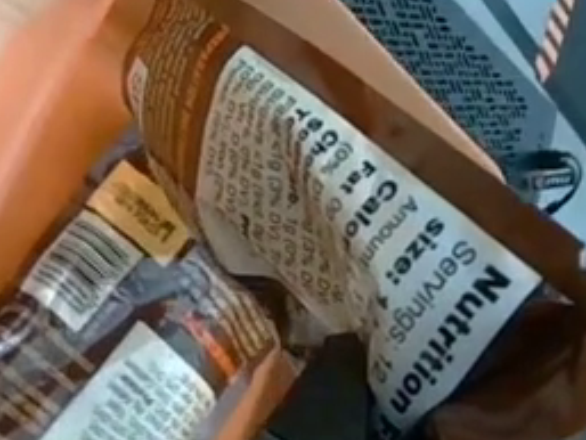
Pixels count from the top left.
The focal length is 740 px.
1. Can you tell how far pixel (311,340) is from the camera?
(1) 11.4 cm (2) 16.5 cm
(1) 11.4 cm
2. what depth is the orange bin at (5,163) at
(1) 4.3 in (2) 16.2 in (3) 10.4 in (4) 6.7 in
(1) 4.3 in
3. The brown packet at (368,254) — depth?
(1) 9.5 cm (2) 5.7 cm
(1) 9.5 cm
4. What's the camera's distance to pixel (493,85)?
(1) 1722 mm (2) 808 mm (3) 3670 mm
(2) 808 mm
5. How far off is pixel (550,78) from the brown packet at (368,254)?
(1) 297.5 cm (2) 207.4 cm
(2) 207.4 cm
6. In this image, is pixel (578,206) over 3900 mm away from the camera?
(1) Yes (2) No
(2) No
